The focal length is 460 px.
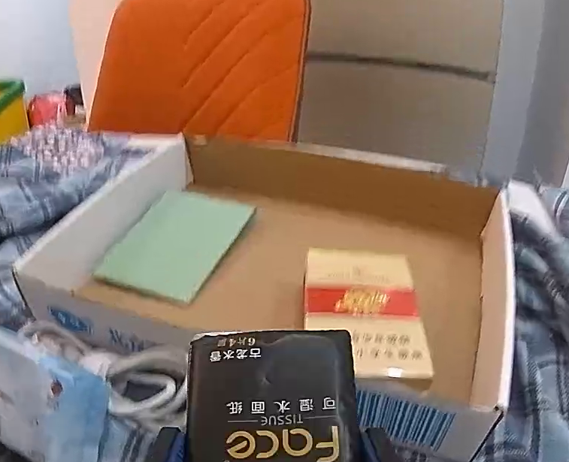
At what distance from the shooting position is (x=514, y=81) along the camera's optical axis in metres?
1.38

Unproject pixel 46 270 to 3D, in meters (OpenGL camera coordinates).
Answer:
(-0.134, -0.018, -0.236)

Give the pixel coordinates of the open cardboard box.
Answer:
[491, 294]

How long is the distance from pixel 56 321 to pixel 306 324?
132 millimetres

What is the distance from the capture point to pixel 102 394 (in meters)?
0.17

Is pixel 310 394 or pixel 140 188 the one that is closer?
pixel 310 394

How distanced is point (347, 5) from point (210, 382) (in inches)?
38.55

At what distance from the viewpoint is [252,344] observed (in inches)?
5.01

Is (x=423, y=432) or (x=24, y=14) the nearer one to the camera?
(x=423, y=432)

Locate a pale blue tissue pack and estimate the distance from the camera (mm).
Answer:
(48,406), 153 mm

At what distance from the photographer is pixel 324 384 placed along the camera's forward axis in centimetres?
11.7

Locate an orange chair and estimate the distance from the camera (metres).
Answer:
[205,54], 0.527 metres

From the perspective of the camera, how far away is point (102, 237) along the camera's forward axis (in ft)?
0.93

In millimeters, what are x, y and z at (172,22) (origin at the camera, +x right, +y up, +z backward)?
(-140, 278, -548)

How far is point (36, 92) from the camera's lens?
288.2 centimetres

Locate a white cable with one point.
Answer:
(146, 375)

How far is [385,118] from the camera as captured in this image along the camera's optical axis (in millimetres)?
1033

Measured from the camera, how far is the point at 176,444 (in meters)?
0.10

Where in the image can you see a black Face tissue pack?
(276, 443)

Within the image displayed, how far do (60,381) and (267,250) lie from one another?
161 mm

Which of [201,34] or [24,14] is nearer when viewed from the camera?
[201,34]

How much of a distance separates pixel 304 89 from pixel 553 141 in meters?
0.72
